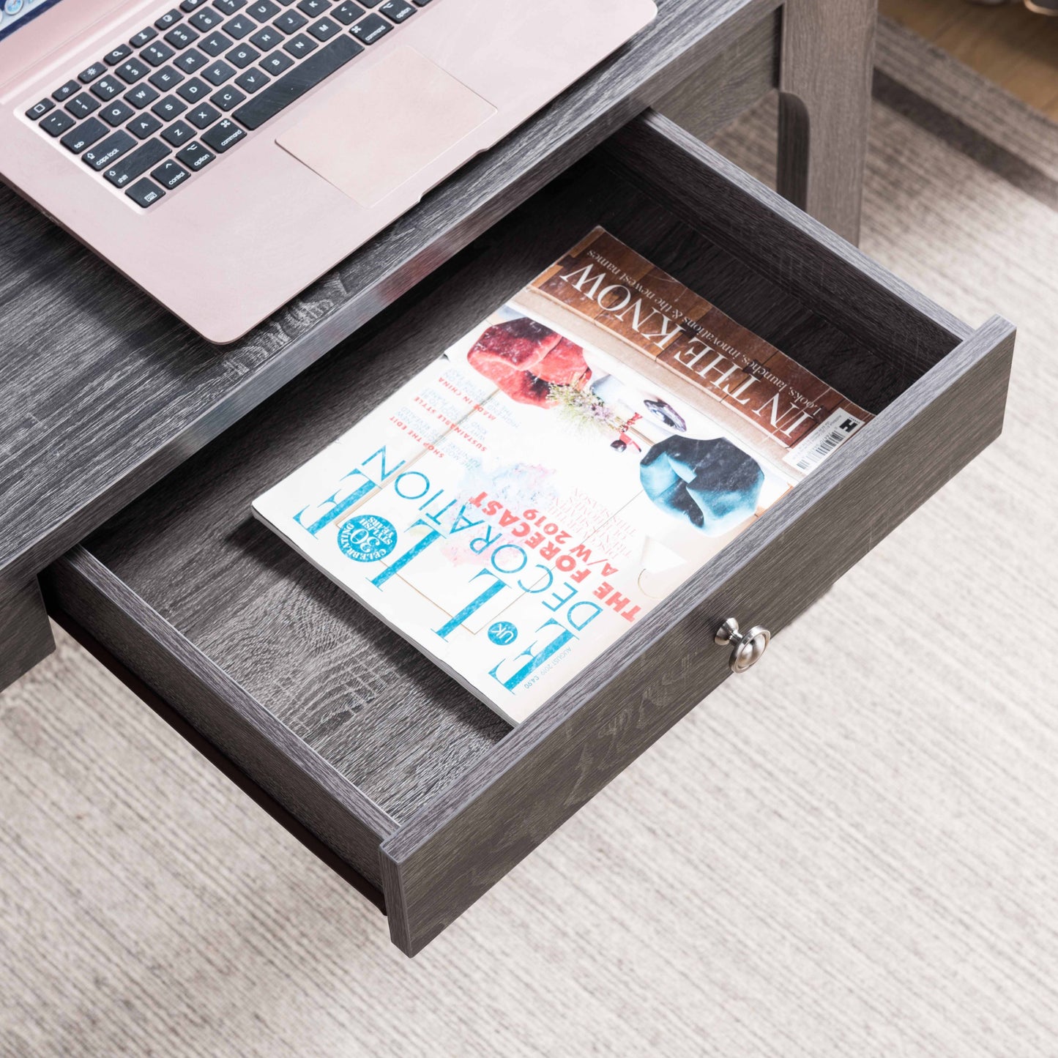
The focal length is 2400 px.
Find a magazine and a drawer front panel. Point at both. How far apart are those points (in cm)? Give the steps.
Magazine: pixel (558, 474), depth: about 135.2 cm
Drawer front panel: pixel (684, 640), depth: about 125.2 cm
Offset across the image: about 11.0 cm
Depth offset = 135.2 - 125.2 = 10.0 cm
Straight-line distance = sqrt(offset across the image^2 + depth offset^2) = sqrt(11.0^2 + 10.0^2) = 14.9 cm
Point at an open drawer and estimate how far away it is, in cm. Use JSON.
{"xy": [379, 690], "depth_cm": 129.7}
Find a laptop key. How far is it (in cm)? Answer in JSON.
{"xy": [296, 81], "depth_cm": 134.3}
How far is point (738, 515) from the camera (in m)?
1.322
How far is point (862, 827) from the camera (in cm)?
175.5
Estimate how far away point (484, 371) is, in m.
1.385
